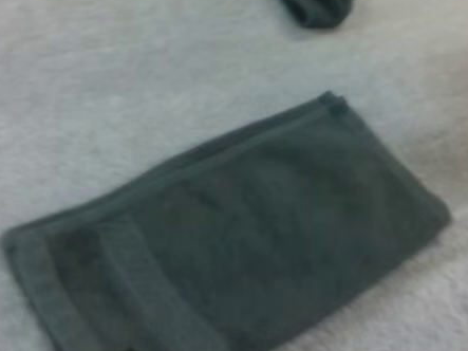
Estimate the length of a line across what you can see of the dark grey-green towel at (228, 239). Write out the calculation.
Physical size ≈ 12.8 cm
Opposite edges: (181, 155), (286, 340)
Size in the image = sqrt((286 - 181)^2 + (340 - 155)^2) = 213 px
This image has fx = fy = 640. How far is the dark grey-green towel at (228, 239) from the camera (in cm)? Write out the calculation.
Depth = focal length * physical size / size in the image = 640 * 12.8 / 213 = 38.5 cm
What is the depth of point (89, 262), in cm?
33.5
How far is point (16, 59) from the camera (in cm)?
38.6
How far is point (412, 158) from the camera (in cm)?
46.2
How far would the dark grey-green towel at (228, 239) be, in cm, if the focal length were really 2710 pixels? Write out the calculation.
Depth = focal length * physical size / size in the image = 2710 * 12.8 / 213 = 162.9 cm
